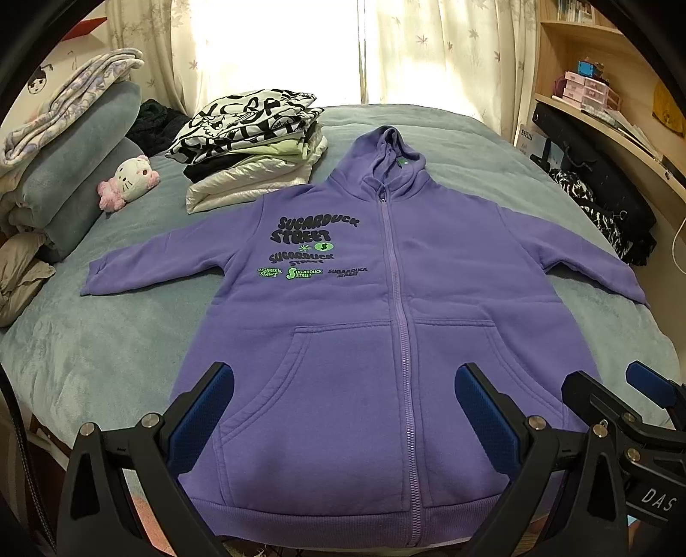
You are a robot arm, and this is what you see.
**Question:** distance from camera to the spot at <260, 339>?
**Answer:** approx. 27.2 cm

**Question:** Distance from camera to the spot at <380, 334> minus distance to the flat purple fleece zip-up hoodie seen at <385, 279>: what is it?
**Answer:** approx. -6.4 cm

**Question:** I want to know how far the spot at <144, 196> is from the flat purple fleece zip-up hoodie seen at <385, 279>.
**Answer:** approx. 76.3 cm

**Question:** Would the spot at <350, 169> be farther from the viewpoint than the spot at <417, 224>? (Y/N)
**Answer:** Y

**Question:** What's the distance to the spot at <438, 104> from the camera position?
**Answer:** approx. 102.0 cm

